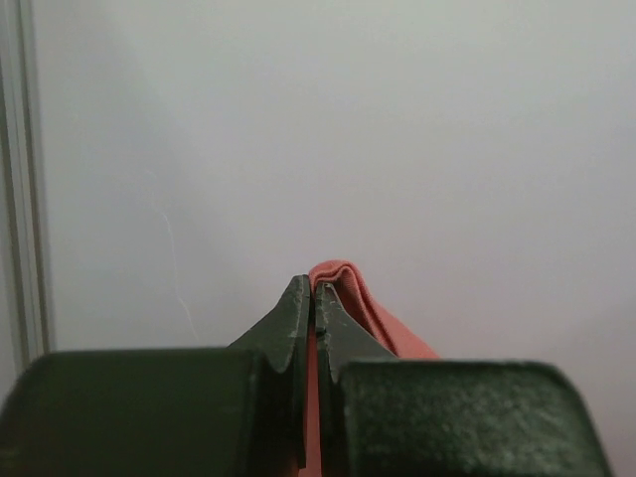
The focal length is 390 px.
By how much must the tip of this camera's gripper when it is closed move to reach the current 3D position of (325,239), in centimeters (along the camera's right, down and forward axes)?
(0.9, -2.2, 29.0)

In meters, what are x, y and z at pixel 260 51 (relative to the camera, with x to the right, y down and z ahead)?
(-0.059, -0.193, 0.390)

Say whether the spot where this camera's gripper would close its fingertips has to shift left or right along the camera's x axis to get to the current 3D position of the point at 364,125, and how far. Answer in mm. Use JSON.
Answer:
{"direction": "right", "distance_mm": 49}

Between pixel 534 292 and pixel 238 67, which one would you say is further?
pixel 534 292

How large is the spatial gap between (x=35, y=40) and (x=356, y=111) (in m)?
0.336

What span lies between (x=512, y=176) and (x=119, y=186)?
43.1cm

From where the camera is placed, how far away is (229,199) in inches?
16.94

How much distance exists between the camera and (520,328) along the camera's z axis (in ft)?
1.513

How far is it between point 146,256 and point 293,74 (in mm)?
264

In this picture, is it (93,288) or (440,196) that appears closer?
(440,196)

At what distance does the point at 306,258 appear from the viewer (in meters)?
0.446

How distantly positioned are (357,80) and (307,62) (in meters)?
0.054

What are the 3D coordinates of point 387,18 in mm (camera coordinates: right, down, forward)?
(66, -220, 378)

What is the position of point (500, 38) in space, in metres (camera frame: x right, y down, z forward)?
(0.179, -0.202, 0.379)

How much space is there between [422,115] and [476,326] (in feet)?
0.831

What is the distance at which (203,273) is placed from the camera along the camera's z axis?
1.492ft

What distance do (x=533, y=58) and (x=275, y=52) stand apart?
25.8 cm

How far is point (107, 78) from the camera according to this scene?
0.401 meters

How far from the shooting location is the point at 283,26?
38.3 cm

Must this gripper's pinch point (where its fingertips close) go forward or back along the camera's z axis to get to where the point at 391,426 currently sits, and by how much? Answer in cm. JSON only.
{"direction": "back", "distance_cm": 11.0}

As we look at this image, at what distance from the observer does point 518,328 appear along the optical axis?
46.1cm

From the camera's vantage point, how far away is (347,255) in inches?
17.45

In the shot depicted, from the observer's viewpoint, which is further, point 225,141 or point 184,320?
point 184,320

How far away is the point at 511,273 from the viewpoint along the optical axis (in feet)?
1.454

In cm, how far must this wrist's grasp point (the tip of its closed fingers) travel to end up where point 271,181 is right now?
29.2
